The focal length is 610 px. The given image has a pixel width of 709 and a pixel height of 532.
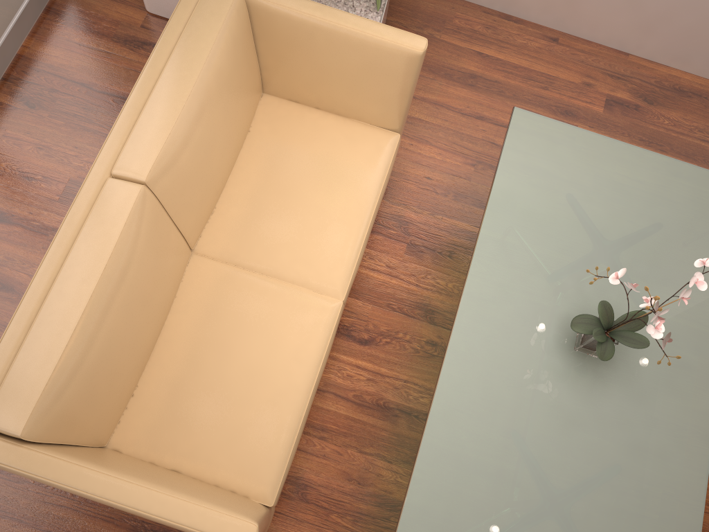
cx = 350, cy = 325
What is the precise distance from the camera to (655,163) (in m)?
2.34

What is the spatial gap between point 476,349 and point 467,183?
113cm

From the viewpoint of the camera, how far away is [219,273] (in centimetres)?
223

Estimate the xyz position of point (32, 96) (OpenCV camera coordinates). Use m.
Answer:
(-1.47, -1.06, 2.83)

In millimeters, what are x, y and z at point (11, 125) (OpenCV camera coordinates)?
(-1540, -908, 2780)

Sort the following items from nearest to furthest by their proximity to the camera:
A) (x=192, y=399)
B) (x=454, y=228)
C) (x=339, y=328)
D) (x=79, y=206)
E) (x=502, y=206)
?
1. (x=79, y=206)
2. (x=192, y=399)
3. (x=502, y=206)
4. (x=339, y=328)
5. (x=454, y=228)

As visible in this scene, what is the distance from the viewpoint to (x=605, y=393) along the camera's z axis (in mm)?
2049

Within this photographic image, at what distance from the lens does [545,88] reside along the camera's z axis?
10.2ft

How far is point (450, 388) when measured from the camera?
79.1 inches

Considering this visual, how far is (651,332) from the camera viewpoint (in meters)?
1.70

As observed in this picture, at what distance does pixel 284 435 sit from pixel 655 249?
1.49 meters

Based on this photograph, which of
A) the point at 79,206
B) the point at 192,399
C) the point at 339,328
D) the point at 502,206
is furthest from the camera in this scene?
the point at 339,328

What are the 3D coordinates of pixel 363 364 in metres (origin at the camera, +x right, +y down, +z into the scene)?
(0.06, 0.16, 2.59)

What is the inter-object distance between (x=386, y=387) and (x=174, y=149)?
126 centimetres

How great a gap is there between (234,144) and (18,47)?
143 centimetres

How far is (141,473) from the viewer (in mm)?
1727

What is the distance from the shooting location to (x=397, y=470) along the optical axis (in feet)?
8.09

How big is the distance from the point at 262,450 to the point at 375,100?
138 centimetres

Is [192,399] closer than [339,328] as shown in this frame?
Yes

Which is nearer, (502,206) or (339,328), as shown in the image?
(502,206)

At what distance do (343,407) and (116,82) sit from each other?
187cm

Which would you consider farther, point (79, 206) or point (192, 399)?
point (192, 399)

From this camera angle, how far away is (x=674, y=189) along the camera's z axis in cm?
232
